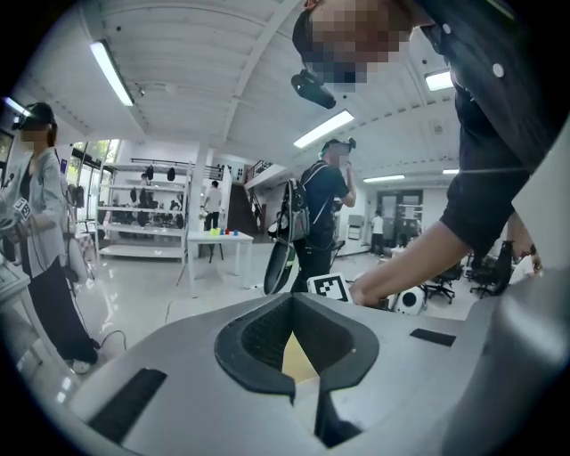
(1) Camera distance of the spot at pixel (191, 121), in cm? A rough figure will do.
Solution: 193 centimeters
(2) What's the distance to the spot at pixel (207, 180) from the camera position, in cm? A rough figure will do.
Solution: 729 centimeters
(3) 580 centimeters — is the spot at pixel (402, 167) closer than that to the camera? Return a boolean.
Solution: True
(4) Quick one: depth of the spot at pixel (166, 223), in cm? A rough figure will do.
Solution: 439 centimeters
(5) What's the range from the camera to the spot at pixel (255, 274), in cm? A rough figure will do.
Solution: 223 centimeters
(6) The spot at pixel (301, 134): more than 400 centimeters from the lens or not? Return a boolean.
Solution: False
